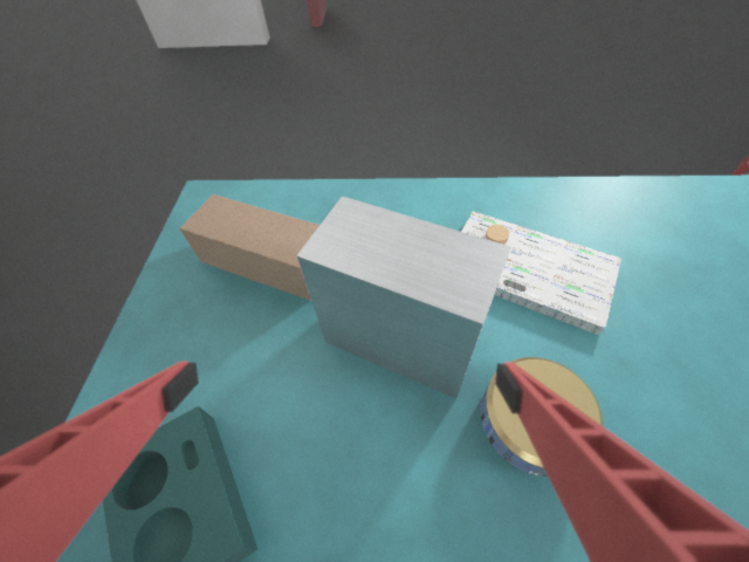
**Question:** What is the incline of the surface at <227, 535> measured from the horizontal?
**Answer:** 0 degrees

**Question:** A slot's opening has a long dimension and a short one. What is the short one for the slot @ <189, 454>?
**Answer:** 1.0 cm

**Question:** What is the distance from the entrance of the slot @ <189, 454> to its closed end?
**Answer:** 0.5 cm

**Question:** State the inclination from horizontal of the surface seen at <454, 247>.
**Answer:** 0 degrees

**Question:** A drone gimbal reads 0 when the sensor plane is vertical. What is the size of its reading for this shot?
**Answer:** 54 degrees

